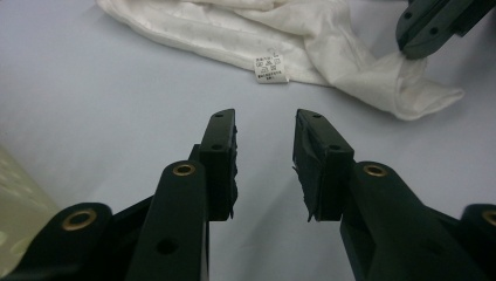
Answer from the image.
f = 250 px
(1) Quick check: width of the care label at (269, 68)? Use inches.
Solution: roughly 0.8 inches
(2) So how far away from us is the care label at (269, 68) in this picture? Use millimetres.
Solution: The depth is 177 millimetres.
